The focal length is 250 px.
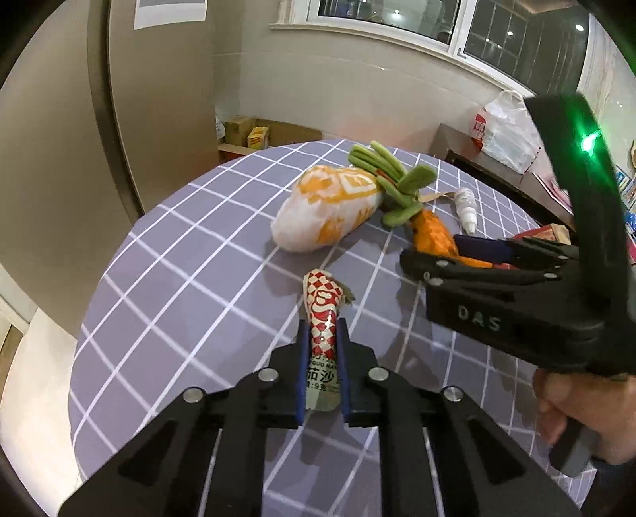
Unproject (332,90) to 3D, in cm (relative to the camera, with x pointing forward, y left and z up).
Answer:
(92.0, -5.8, 81.0)

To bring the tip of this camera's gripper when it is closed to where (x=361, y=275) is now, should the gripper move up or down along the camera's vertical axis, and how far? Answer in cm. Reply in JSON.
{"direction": "up", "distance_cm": 2.8}

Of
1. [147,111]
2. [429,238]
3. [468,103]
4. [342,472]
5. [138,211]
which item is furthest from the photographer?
[468,103]

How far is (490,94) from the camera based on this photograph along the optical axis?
646 mm

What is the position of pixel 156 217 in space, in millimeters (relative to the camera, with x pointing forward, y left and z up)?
(172, 139, 41)

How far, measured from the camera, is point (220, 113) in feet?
3.82

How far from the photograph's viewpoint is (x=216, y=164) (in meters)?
0.96

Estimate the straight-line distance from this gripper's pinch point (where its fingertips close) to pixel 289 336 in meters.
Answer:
0.02

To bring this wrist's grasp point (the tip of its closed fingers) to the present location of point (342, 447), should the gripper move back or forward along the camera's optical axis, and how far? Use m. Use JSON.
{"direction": "back", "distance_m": 0.034}

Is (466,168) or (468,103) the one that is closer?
(466,168)

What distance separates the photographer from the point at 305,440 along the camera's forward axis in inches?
3.81

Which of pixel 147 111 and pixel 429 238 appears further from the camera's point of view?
pixel 147 111

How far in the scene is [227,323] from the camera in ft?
0.42

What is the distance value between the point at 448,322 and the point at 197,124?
979mm

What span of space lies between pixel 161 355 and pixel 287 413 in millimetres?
92

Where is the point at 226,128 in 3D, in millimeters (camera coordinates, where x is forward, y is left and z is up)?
(1009, 458, 676)

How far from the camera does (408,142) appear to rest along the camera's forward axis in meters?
0.98

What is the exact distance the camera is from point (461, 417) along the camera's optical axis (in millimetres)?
52

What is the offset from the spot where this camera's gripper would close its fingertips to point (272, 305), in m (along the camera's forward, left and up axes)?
(0.011, 0.028, 0.011)

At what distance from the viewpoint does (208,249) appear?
0.16 m

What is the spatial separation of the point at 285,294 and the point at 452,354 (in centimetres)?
11.6

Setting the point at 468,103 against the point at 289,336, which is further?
the point at 468,103

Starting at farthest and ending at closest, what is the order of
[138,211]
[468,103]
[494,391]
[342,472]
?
[468,103] → [138,211] → [494,391] → [342,472]

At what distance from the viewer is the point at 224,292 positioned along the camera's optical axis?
14.2cm

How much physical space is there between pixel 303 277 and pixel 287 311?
27mm

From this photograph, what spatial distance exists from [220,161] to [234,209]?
3.509 feet

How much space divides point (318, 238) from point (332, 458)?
12.1 cm
